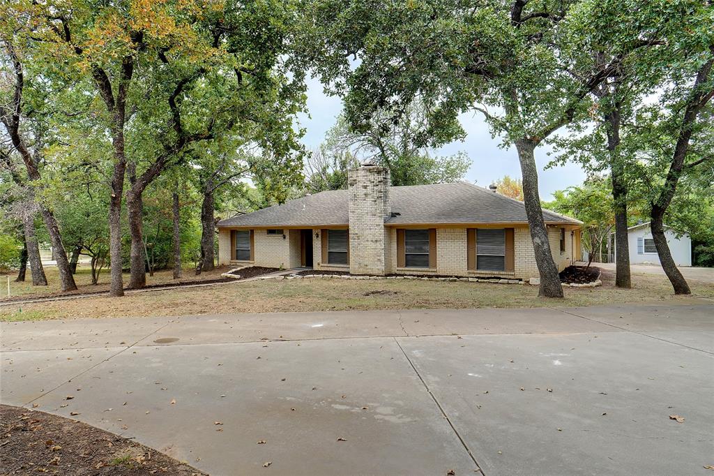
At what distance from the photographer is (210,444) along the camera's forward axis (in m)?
3.26

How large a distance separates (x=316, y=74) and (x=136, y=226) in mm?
9007

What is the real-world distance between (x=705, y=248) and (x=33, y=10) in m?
29.5

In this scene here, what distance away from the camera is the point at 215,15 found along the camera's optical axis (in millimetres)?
10711

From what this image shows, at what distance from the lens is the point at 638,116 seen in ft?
37.8

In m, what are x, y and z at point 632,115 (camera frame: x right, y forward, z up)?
(8.56, 12.19, 3.81)

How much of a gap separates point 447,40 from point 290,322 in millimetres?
6882

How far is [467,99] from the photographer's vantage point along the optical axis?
10.2 m

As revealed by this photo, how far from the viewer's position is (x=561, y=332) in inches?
274

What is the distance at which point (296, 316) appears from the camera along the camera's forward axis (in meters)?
8.59

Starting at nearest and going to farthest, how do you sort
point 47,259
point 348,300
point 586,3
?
point 586,3 < point 348,300 < point 47,259

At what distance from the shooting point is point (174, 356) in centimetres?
574

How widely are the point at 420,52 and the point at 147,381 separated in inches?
324

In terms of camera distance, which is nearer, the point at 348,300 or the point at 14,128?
the point at 348,300

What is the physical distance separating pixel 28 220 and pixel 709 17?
2122cm

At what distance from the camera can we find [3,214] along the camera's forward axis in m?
15.3

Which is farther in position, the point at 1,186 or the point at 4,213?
the point at 1,186

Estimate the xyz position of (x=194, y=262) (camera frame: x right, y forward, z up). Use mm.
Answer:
(-11365, 27328, -1679)

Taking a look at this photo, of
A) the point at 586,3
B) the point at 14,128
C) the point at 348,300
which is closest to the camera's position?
the point at 586,3

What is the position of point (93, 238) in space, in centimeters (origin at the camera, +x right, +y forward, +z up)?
(-1143, 1695, -2)

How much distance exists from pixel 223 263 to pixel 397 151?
37.5 feet

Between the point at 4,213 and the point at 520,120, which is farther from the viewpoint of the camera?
the point at 4,213

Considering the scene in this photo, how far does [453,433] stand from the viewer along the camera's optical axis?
3.42m
